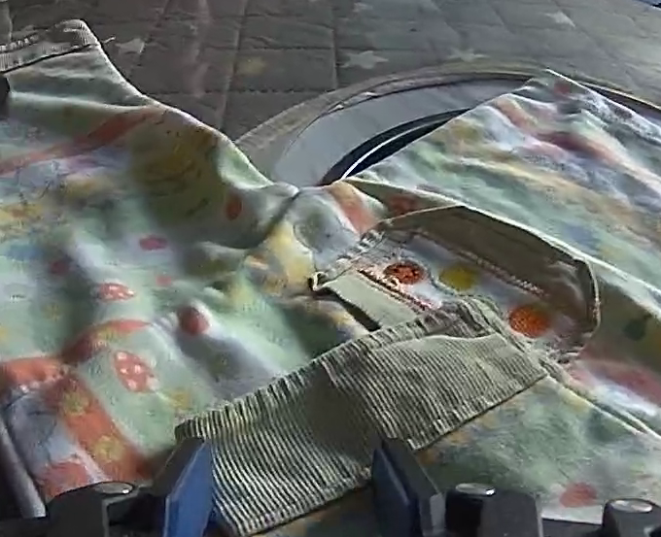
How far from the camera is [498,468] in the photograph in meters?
0.166

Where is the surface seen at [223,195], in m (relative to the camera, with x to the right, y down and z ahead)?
(-0.038, -0.026, 0.253)

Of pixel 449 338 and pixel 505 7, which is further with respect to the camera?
pixel 505 7

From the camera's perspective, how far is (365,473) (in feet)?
0.547

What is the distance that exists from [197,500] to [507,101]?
0.910 feet

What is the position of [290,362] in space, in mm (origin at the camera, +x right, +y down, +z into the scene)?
(-11, 27, 204)

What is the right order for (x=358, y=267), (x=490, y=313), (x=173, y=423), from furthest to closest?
(x=358, y=267) > (x=490, y=313) > (x=173, y=423)

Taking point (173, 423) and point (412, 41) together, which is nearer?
point (173, 423)

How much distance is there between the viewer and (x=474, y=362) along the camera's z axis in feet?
0.628

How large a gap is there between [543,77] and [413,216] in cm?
15.8

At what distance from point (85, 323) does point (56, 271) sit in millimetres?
33

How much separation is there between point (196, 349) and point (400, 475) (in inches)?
4.05

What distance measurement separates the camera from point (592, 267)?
0.775ft

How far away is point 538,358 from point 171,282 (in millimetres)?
116

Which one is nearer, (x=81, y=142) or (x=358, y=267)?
(x=358, y=267)

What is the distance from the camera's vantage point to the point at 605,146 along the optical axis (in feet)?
1.040

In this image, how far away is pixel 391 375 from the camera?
18.6 cm

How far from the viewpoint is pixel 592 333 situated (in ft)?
0.726

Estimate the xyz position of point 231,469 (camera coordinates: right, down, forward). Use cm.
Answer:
(-2.3, 4.8, 16.7)

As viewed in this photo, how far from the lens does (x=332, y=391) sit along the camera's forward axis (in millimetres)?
185

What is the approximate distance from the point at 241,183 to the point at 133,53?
0.176 metres

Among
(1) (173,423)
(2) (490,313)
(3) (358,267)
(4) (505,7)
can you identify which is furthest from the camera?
(4) (505,7)

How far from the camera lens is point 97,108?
0.305m
